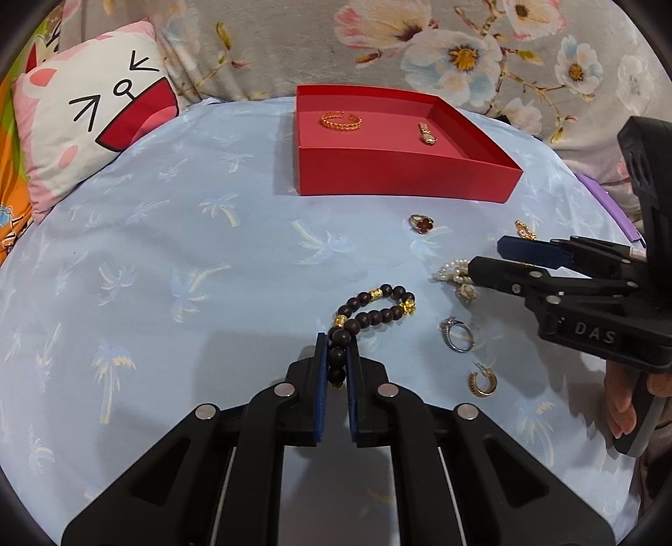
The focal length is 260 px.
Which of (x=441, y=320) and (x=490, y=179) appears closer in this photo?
(x=441, y=320)

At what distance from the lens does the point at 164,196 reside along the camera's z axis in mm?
215

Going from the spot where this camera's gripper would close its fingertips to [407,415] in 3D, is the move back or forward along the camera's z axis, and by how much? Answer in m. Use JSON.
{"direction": "back", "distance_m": 0.069}

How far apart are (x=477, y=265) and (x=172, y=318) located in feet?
0.622

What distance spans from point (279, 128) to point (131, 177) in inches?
8.72

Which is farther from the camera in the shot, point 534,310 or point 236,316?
point 236,316

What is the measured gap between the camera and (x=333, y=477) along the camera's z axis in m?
0.090

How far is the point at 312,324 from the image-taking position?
14.1cm

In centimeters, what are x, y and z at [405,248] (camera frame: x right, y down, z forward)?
(5.1, -1.8, 18.6)

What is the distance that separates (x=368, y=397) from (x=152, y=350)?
126 mm

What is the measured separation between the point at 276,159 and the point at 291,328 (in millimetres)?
206

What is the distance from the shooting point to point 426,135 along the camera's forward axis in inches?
12.37

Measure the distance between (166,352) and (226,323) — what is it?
4.2cm

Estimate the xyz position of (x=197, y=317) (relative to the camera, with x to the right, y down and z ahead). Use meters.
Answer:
(-0.083, 0.027, 0.136)

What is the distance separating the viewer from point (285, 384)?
76 millimetres

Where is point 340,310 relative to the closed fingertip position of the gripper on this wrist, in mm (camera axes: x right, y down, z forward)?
(3, -14, 13)

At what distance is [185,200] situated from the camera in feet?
0.689

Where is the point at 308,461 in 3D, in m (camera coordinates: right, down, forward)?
(-0.013, 0.086, 0.094)

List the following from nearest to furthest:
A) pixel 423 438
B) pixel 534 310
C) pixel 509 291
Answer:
1. pixel 423 438
2. pixel 534 310
3. pixel 509 291

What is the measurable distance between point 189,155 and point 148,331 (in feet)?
0.829

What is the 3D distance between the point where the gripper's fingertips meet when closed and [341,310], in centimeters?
1.9

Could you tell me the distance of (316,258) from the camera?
0.570ft

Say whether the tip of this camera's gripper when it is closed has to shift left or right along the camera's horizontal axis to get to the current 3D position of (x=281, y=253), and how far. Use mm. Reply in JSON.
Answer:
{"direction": "left", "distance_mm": 37}

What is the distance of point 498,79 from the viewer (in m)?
0.355

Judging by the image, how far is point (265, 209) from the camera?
0.205 meters

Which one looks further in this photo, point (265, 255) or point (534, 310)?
point (265, 255)

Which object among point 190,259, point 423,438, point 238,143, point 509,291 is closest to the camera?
point 423,438
